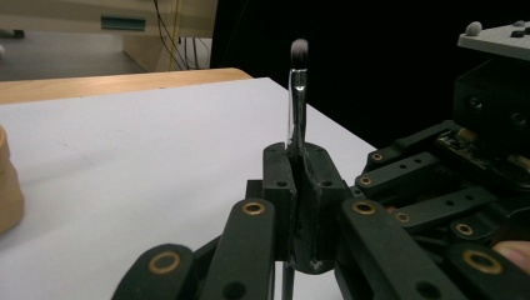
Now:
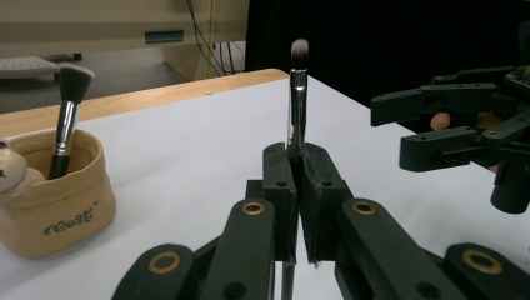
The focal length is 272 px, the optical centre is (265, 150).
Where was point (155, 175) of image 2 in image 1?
[85, 172]
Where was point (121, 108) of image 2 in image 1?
[56, 94]
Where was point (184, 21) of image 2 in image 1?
[146, 11]
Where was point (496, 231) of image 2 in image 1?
hidden
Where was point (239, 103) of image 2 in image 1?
[193, 99]
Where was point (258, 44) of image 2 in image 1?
[224, 43]
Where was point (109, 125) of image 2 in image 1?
[35, 112]
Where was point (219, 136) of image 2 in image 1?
[166, 133]
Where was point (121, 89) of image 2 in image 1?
[71, 75]
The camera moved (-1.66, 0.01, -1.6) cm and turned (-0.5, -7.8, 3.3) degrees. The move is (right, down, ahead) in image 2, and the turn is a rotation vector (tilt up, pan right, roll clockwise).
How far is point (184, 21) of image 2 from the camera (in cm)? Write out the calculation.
Match in image 1: (146, 11)
Lens distortion: small
Without the rotation = (146, 11) rotated by (0.5, 7.8, -3.3) degrees = (180, 21)
Disparity in x = 180 - 184 = -4 px, too small to triangulate
Depth by eye: about 146.5 cm
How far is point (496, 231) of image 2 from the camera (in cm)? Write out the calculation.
Match in image 1: hidden, so can't triangulate
Depth by eye: about 33.7 cm
